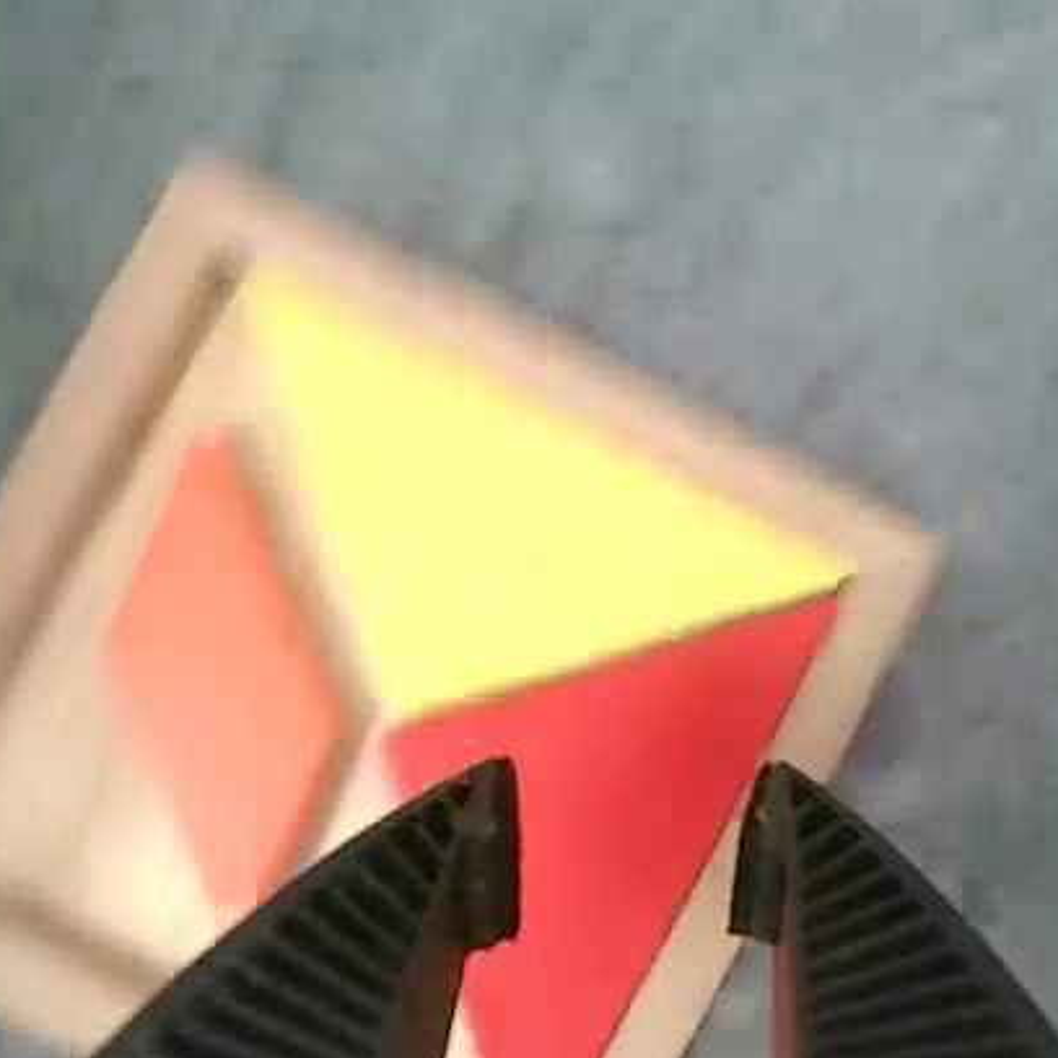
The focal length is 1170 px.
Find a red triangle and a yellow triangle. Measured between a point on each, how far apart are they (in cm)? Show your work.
Red triangle: pixel (636, 750), depth ≈ 17.3 cm
Yellow triangle: pixel (504, 548), depth ≈ 17.5 cm
Gap in the image plane ≈ 3.6 cm
Depth gap = 17.5 - 17.3 = 0.2 cm
Distance = √(gap in the image plane² + depth gap²) = √(3.6² + 0.2²) = 3.6 cm
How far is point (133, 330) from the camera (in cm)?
17.4
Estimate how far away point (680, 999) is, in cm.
16.9
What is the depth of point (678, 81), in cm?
18.2
